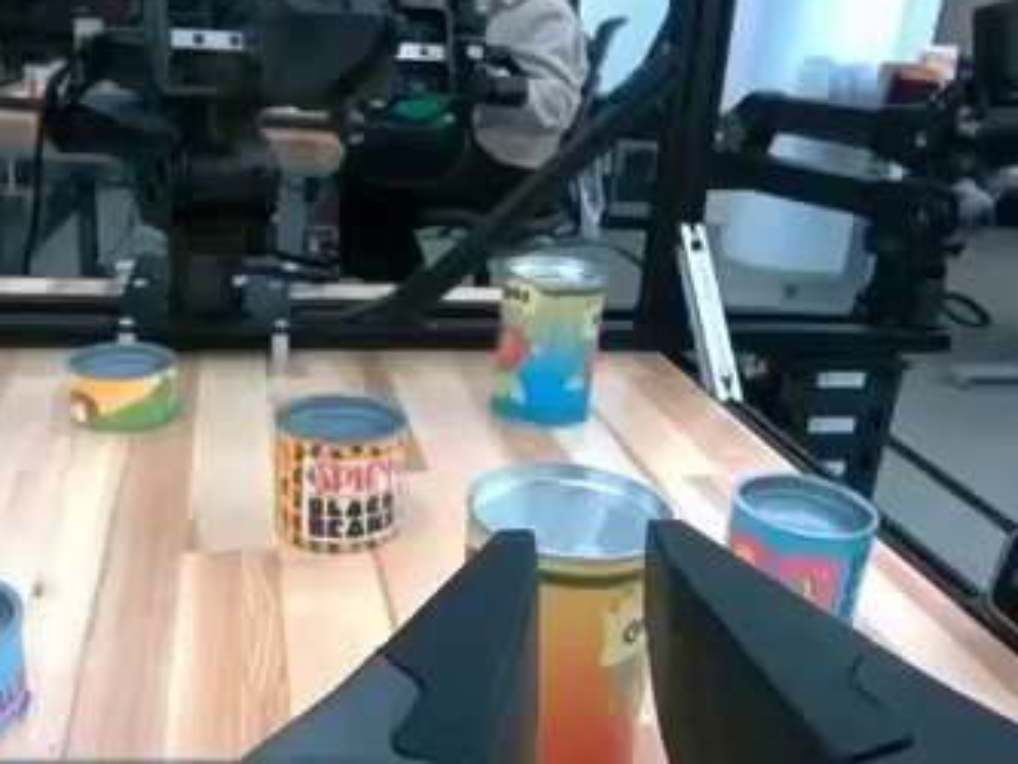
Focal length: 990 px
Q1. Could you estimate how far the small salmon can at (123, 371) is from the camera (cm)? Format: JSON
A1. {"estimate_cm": 59.3}

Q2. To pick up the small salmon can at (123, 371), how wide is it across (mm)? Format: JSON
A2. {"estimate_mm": 61}

